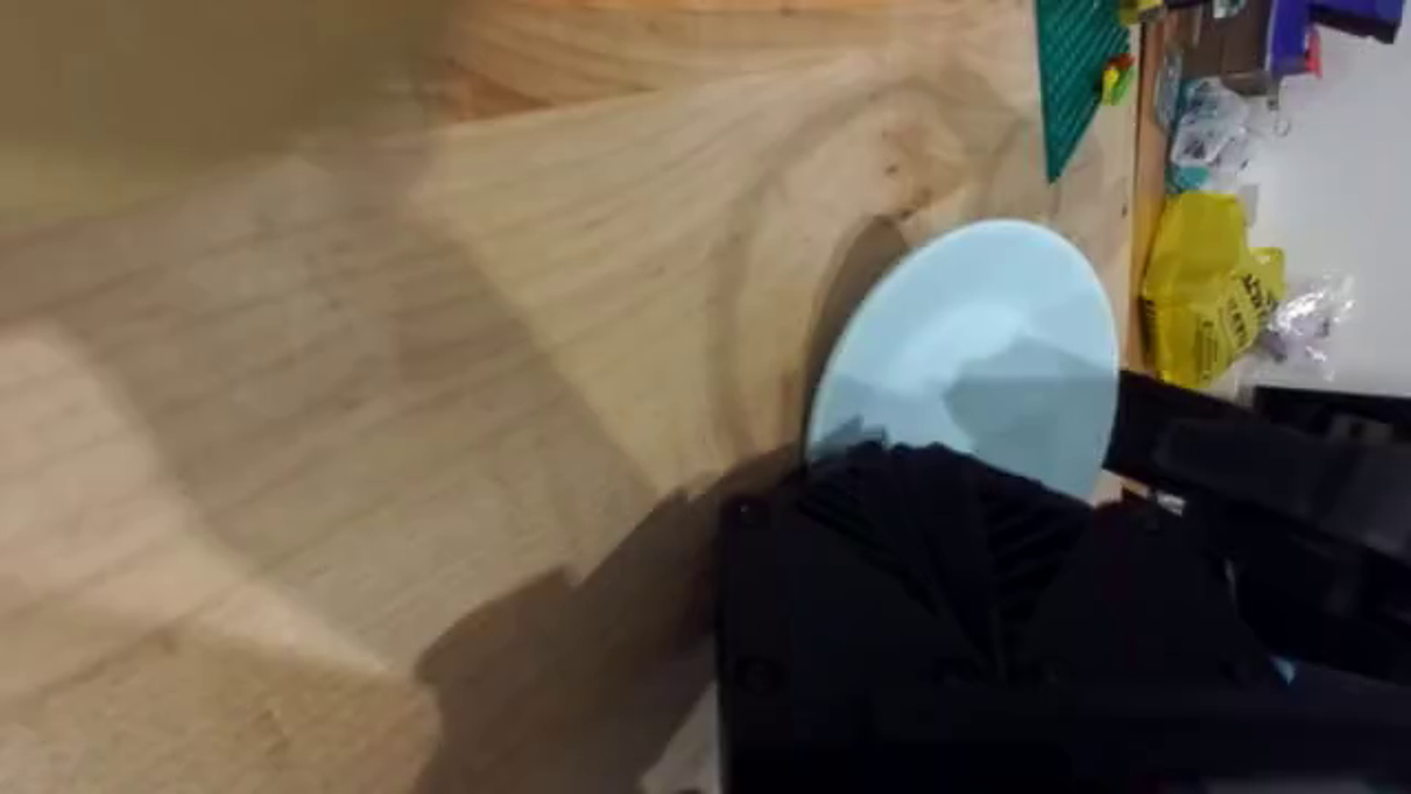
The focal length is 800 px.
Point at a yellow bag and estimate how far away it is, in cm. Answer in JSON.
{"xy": [1213, 285], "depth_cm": 149.7}
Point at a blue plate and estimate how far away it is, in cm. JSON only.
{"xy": [973, 365], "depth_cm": 20.4}
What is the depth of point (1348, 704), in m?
0.108
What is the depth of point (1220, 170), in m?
1.672
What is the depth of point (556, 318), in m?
0.127
